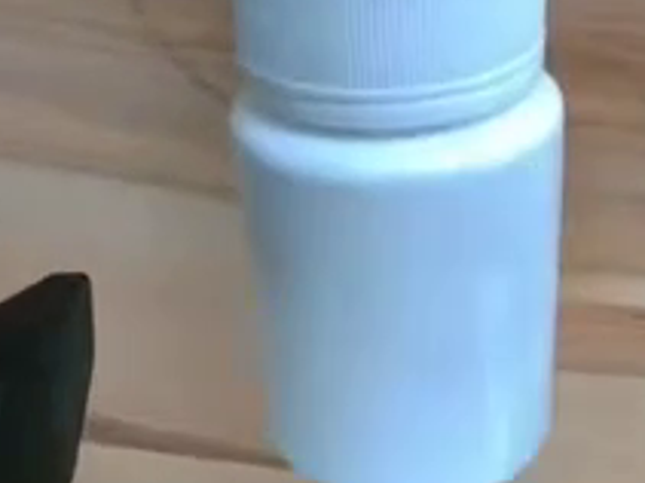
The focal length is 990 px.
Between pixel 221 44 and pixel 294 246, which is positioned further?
pixel 221 44

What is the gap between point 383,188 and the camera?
109mm

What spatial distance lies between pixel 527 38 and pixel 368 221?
27mm

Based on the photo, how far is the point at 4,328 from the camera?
0.089 metres

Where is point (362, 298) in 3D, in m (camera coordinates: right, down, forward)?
(0.004, 0.006, 0.116)

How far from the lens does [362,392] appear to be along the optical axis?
122 millimetres

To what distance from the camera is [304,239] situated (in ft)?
0.377

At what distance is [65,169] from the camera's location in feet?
0.515

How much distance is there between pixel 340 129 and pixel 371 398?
3.4 centimetres

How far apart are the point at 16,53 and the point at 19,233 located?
0.109 ft

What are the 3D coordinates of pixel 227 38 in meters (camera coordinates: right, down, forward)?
(-0.014, -0.030, 0.142)

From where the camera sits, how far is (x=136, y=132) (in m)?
0.152

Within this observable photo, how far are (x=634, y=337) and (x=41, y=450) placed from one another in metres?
0.105

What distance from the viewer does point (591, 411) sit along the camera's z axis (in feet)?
0.568

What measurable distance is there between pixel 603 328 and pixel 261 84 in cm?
8.0

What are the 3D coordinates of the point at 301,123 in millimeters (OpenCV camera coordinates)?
(-2, -13, 110)

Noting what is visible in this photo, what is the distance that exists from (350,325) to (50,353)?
3.9 cm

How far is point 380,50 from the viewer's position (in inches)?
4.09

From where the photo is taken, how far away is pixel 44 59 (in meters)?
0.146

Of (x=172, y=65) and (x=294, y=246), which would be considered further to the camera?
(x=172, y=65)
